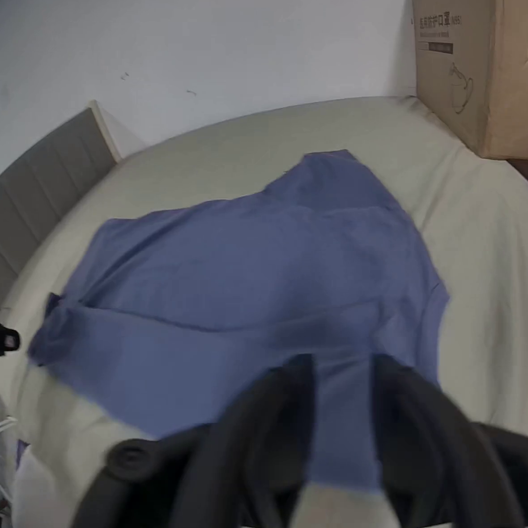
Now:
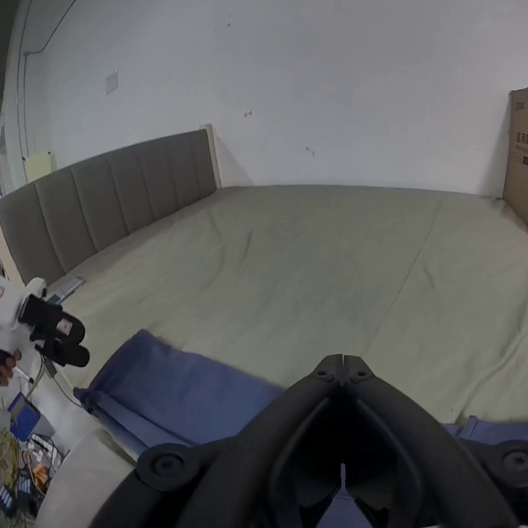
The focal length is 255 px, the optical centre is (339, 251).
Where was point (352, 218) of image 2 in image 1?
[223, 152]
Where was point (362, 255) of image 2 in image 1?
[212, 194]
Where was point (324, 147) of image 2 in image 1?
[205, 84]
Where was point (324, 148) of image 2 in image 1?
[205, 86]
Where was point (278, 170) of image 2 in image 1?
[167, 123]
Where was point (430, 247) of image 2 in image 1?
[297, 163]
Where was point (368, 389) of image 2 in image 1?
on the gripper
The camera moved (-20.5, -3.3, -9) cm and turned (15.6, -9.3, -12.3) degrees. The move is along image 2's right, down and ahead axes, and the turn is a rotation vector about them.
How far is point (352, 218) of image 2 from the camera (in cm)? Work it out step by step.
Match in image 1: (223, 152)
Lens distortion: too large to triangulate
Depth ≈ 79.7 cm
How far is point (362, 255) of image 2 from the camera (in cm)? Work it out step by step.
Match in image 1: (212, 194)
Lens distortion: too large to triangulate
Depth ≈ 58.3 cm
